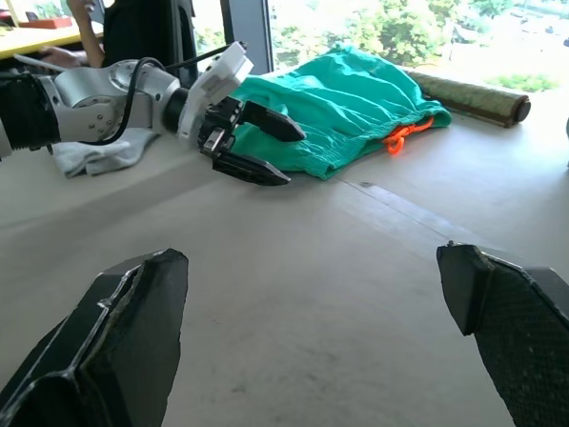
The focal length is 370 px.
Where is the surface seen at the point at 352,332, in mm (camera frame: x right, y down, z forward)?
(42, 73, 230)

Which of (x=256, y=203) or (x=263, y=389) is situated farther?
(x=256, y=203)

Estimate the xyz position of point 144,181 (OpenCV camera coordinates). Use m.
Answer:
(-0.153, -0.035, 0.405)

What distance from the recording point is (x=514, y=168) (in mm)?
384

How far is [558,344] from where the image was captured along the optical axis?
62mm

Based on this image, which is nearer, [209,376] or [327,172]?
[209,376]

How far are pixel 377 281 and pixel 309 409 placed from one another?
0.105 metres

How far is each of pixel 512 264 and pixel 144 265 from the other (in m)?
0.079

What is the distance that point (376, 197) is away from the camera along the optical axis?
357 mm

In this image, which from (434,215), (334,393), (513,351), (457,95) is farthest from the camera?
(457,95)

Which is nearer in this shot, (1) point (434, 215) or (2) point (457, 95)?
(1) point (434, 215)

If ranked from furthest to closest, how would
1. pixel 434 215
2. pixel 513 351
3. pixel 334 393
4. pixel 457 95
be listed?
pixel 457 95, pixel 434 215, pixel 334 393, pixel 513 351

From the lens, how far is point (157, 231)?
1.078ft

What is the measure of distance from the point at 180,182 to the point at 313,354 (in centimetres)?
24.9

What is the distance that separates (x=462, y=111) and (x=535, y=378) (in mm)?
522

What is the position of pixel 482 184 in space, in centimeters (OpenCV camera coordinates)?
(19.3, -2.8, 36.3)

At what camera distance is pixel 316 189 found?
0.378 m

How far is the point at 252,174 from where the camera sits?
0.378m

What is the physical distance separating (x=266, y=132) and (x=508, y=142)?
0.931 ft

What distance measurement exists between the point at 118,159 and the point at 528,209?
425 millimetres

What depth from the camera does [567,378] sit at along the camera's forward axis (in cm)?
6.1

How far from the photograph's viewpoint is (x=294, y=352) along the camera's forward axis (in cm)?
22.1

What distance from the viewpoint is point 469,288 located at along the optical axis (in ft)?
0.277
